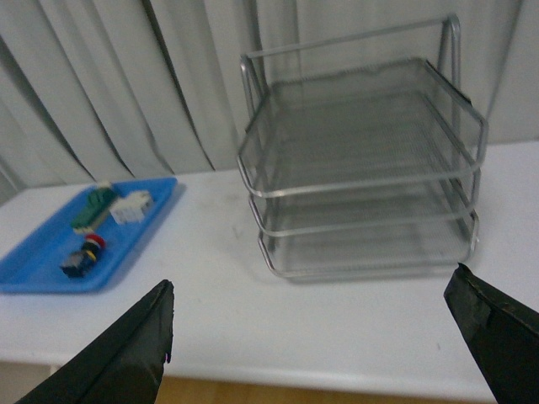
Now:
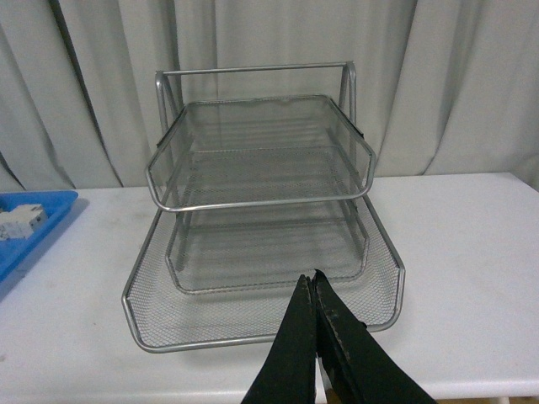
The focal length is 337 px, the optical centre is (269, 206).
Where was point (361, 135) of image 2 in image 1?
[468, 101]
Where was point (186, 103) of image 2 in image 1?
[270, 84]
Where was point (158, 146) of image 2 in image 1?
[247, 131]
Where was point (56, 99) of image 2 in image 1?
[153, 94]
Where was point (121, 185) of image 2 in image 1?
[213, 169]
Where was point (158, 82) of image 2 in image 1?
[243, 67]
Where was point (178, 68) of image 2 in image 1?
[260, 47]
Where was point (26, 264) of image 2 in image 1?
[140, 245]
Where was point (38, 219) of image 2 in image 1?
[147, 204]
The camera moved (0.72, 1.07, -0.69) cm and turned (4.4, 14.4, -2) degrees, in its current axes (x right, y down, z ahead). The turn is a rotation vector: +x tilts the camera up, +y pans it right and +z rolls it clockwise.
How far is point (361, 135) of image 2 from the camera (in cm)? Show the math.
Match in image 1: (468, 101)
Lens distortion: small
With the camera's turn undone = (468, 101) rotated by (-4.4, -14.4, 2) degrees = (367, 143)
Shift in y = 143 - 135 = 8 px, too small to triangulate
Depth ≈ 45.0 cm
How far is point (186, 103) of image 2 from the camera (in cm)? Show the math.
Match in image 1: (270, 84)
Lens distortion: small
With the camera's turn undone = (270, 84) rotated by (-4.4, -14.4, 2) degrees = (188, 108)
Shift in y = 108 - 103 = 5 px, too small to triangulate
Depth ≈ 62.9 cm
